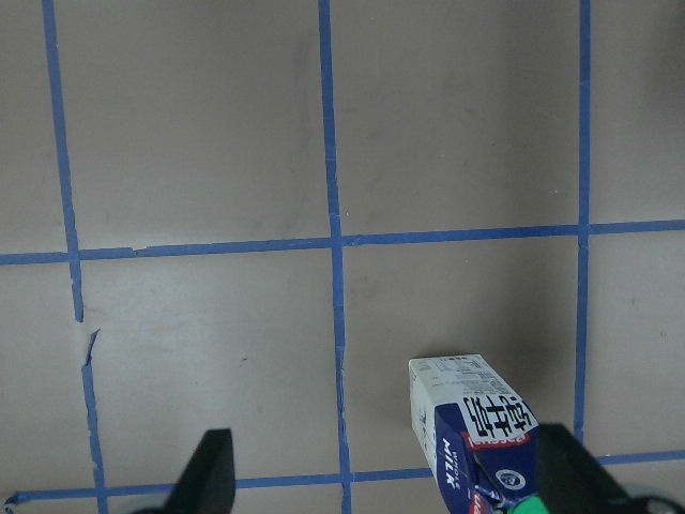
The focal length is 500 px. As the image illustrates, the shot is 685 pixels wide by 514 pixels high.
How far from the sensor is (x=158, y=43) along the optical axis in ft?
1.451

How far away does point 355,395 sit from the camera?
49.1 centimetres

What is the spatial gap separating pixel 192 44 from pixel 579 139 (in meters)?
0.365

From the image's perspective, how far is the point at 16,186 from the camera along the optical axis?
1.493ft

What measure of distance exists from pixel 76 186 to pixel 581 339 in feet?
1.650

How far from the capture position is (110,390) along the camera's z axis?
0.483 m

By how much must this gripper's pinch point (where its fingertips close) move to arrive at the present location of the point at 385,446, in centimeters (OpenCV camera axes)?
(2.9, 13.2, 33.9)

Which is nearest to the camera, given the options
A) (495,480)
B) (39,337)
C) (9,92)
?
(495,480)

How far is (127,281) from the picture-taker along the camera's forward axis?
469 millimetres

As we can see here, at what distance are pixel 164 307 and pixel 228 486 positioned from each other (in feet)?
1.191

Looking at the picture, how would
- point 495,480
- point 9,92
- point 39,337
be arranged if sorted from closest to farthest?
point 495,480 → point 9,92 → point 39,337

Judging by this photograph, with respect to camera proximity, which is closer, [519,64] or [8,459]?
[519,64]

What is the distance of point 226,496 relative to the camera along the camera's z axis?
0.138 m

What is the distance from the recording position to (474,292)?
48.1 cm

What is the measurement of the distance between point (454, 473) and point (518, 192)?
25.8cm

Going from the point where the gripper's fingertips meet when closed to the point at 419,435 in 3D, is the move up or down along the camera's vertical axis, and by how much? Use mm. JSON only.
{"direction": "down", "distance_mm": 104}

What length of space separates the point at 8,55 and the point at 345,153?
313 millimetres

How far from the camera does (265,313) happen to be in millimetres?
477

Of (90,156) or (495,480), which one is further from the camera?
(90,156)

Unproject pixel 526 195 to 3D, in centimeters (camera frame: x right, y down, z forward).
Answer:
(17.1, -5.8, 47.0)

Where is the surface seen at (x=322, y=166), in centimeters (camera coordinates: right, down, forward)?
(-2.0, -8.4, 46.1)

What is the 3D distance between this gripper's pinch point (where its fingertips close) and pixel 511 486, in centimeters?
19.0

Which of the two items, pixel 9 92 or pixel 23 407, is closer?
pixel 9 92

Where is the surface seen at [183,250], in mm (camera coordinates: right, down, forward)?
(-151, -7, 467)

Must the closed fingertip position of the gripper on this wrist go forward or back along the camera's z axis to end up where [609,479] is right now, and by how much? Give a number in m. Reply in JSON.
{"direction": "back", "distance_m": 0.046}

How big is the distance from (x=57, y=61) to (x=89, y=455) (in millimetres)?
374

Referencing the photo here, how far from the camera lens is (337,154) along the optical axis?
0.460 metres
